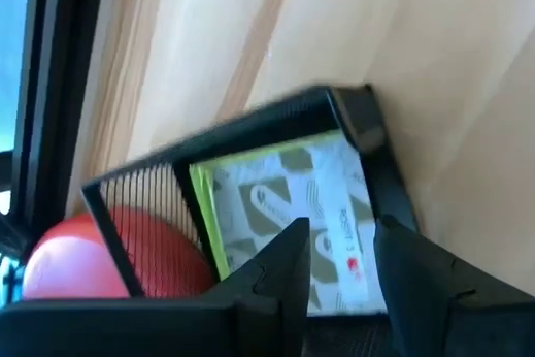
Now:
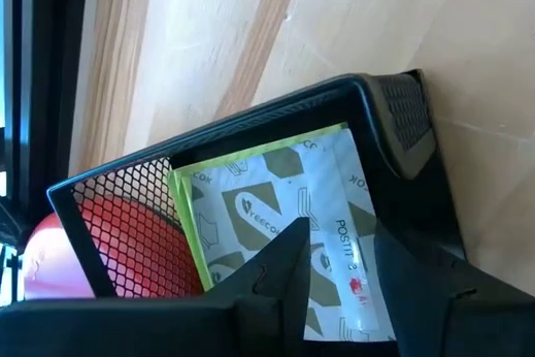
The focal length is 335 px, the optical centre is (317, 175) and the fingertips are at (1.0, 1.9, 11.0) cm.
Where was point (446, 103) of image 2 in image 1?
[392, 111]
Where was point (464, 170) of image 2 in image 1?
[409, 163]
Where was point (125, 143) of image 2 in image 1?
[126, 158]
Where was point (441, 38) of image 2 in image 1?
[385, 61]
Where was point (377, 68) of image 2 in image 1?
[339, 82]
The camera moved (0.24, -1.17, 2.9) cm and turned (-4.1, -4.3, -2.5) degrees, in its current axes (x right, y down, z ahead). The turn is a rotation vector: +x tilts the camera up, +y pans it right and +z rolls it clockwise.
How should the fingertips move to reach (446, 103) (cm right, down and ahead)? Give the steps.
In image 1: (392, 111)
Lens distortion: small
Without the rotation = (392, 111) rotated by (4.1, 4.3, 2.5) degrees = (424, 88)
Parallax in x = 424 - 446 = -22 px
Pixels from centre = 424 - 317 = 107 px
Depth = (focal length × move right - pixels from centre × move ahead) / parallax = (335 × 0.24 - 107 × 2.9) / (-22) = (80.4 - 310.3) / (-22) = -229.9 / (-22) = 10.5 cm
Right of the camera = (x - centre x) × depth / focal length = (446 - 317) × 10.5 / 335 = 4.0 cm
Down from the camera = (y - centre y) × depth / focal length = (103 - 175) × 10.5 / 335 = -2.3 cm
From the fingertips = (right, down, depth) - fingertips = (4.0, -2.3, 10.5) - (1.0, 1.9, 11.0) = (3.0, -4.2, -0.5) cm
Between the fingers? no
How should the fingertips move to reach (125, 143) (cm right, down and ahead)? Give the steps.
In image 1: (126, 158)
Lens distortion: small
Without the rotation = (126, 158) rotated by (4.1, 4.3, 2.5) degrees = (158, 127)
Parallax in x = 158 - 125 = 33 px
Pixels from centre = 158 - 317 = -159 px
Depth = (focal length × move right - pixels from centre × move ahead) / parallax = (335 × 0.24 - (-159) × 2.9) / 33 = (80.4 - (-461.1)) / 33 = 541.5 / 33 = 16.4 cm
Right of the camera = (x - centre x) × depth / focal length = (125 - 317) × 16.4 / 335 = -9.4 cm
Down from the camera = (y - centre y) × depth / focal length = (143 - 175) × 16.4 / 335 = -1.6 cm
From the fingertips = (right, down, depth) - fingertips = (-9.4, -1.6, 16.4) - (1.0, 1.9, 11.0) = (-10.4, -3.5, 5.4) cm
Between the fingers? no
